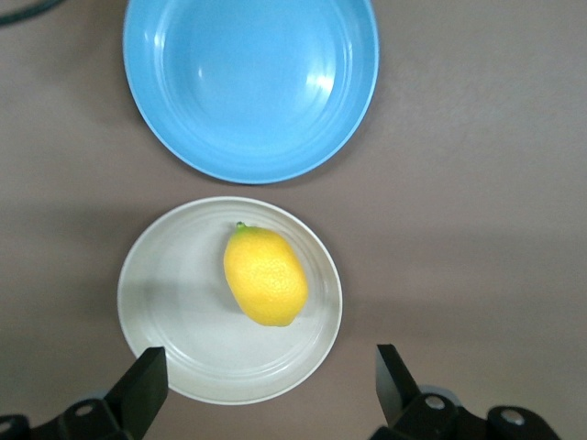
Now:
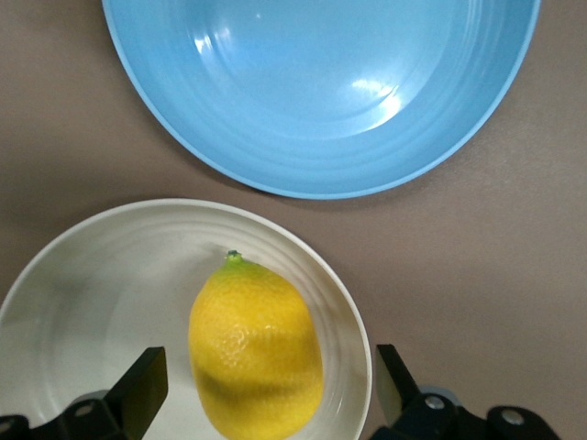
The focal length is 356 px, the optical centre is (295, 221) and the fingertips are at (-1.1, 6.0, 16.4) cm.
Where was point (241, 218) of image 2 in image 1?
[241, 202]
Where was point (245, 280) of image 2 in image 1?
[248, 235]
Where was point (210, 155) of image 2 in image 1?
[212, 170]
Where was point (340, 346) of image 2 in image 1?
[319, 268]
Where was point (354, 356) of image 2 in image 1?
[327, 272]
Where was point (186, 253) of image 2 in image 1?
[213, 232]
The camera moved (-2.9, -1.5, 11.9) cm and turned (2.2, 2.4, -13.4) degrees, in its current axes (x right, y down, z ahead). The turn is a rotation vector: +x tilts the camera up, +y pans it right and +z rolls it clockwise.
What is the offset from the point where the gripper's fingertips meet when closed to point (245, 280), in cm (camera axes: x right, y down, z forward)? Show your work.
Match in image 1: (248, 235)
Lens distortion: small
With the camera's turn undone = (248, 235) rotated by (-2.2, -2.4, 13.4) degrees = (229, 236)
Parallax in y = 236 − 280 = -44 px
Pixels from centre = 236 − 221 = 15 px
Depth = (focal length × move down − pixels from centre × move ahead) / parallax = (356 × (-1.5) − 15 × 11.9) / (-44) = (-534 − 178.5) / (-44) = -712.5 / (-44) = 16.2 cm
Right of the camera = (x − centre x) × depth / focal length = (245 − 295) × 16.2 / 356 = -2.3 cm
Down from the camera = (y − centre y) × depth / focal length = (280 − 221) × 16.2 / 356 = 2.7 cm
From the fingertips = (right, down, depth) − fingertips = (-2.3, 2.7, 16.2) − (-1.1, 6.0, 16.4) = (-1.2, -3.3, -0.2) cm
Is that point where the fingertips would close? no
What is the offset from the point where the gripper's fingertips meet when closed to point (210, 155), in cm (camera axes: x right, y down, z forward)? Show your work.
Match in image 1: (212, 170)
Lens distortion: small
With the camera's turn undone = (212, 170) rotated by (-2.2, -2.4, 13.4) degrees = (209, 164)
Parallax in y = 164 − 155 = 9 px, too small to triangulate
Estimated depth ≈ 16.6 cm
Right of the camera = (x − centre x) × depth / focal length = (210 − 295) × 16.6 / 356 = -4.0 cm
Down from the camera = (y − centre y) × depth / focal length = (155 − 221) × 16.6 / 356 = -3.1 cm
From the fingertips = (right, down, depth) − fingertips = (-4.0, -3.1, 16.6) − (-1.1, 6.0, 16.4) = (-2.9, -9.1, 0.2) cm
Is that point where the fingertips would close? no
